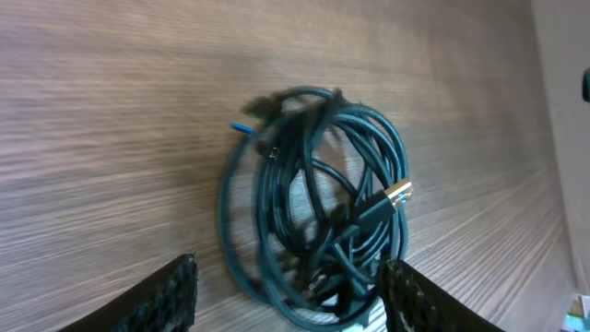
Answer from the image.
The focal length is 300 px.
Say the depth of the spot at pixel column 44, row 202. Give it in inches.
4.7
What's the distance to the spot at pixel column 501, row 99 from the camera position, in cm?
44.4
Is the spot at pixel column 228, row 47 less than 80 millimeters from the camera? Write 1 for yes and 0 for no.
0
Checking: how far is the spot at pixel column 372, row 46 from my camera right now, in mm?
262
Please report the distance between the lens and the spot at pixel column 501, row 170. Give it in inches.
16.5
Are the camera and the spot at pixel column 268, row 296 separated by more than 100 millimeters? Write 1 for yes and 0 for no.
1
